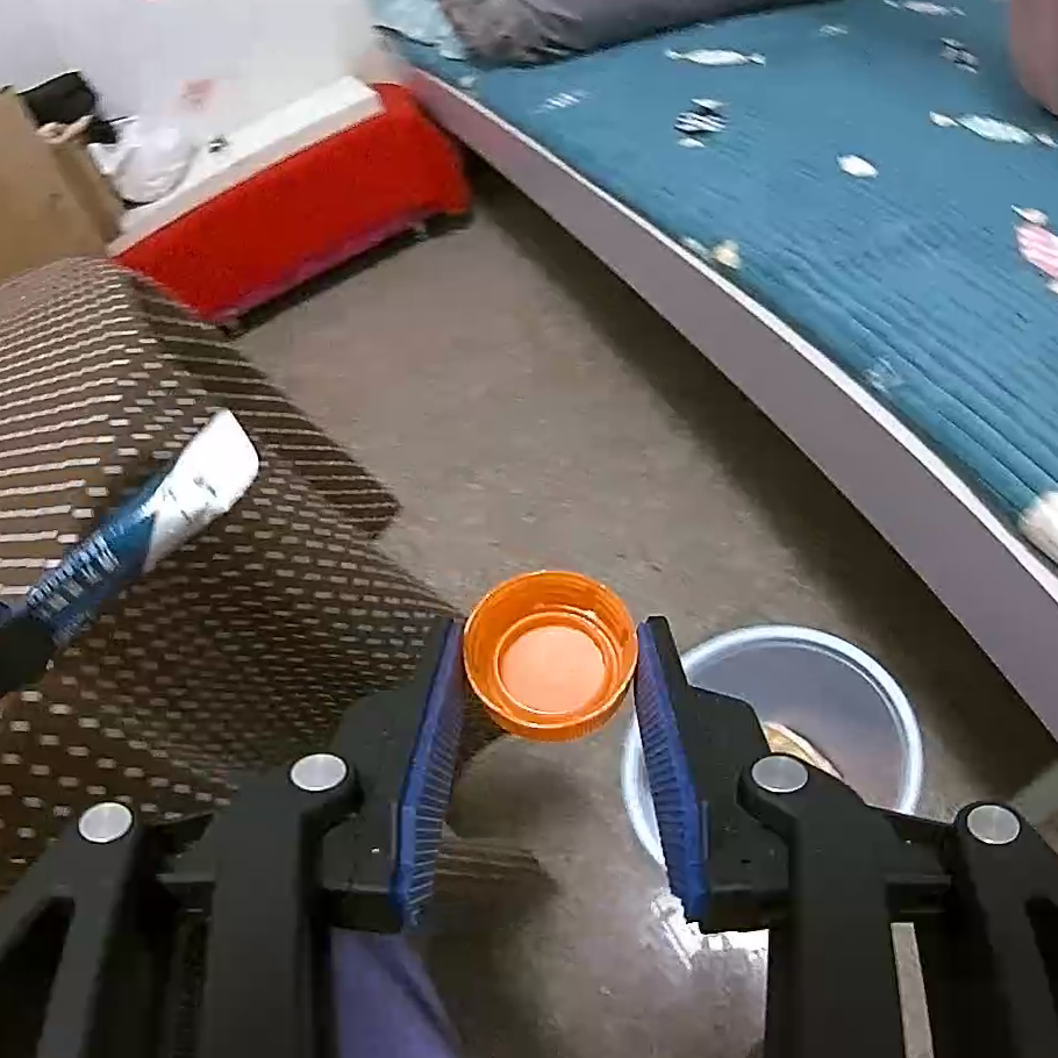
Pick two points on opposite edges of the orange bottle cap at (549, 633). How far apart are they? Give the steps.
Actual size ≈ 3.0 cm
Edges: (549, 571), (549, 742)
Apparent size = 742 - 571 = 171 px
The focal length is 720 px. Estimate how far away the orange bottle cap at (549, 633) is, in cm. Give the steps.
Distance from the camera = focal length × actual size / apparent size = 720 × 3.0 / 171 = 12.6 cm
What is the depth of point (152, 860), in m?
0.06
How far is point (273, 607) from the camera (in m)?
0.33
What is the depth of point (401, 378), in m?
1.35
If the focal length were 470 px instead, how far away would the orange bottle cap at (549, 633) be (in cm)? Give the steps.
Distance from the camera = focal length × actual size / apparent size = 470 × 3.0 / 171 = 8.2 cm
